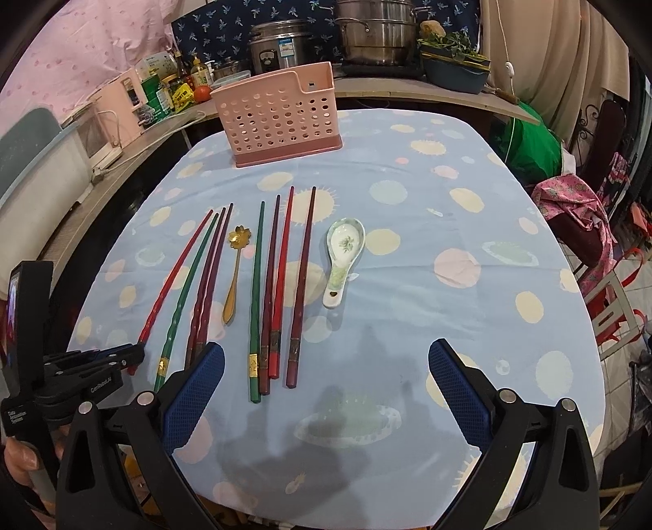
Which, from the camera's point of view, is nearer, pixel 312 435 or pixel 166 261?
pixel 312 435

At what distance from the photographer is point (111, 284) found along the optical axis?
270mm

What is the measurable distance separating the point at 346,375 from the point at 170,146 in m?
0.778

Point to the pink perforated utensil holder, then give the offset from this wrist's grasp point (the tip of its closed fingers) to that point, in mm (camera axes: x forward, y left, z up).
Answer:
(281, 118), offset (196, 71, 271)

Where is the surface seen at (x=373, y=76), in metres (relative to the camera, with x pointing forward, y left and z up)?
(0.638, -0.150, 0.656)

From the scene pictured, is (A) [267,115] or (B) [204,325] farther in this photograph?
(A) [267,115]

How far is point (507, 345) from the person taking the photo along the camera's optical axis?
0.168 meters

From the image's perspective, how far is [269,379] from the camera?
0.182 m

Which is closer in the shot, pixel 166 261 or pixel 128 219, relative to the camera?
pixel 166 261

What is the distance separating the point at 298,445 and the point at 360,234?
7.95 inches

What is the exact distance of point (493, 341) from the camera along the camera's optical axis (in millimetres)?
173

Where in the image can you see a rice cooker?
[281,45]

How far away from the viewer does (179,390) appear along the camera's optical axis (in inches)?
2.73

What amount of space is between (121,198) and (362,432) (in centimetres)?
76.3

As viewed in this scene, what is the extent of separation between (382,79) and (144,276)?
32.62 inches

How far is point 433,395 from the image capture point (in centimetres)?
15.9

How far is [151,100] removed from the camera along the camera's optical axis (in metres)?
0.557

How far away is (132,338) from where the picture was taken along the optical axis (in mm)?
215

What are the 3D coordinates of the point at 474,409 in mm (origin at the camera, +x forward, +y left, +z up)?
(64, -49, -45)
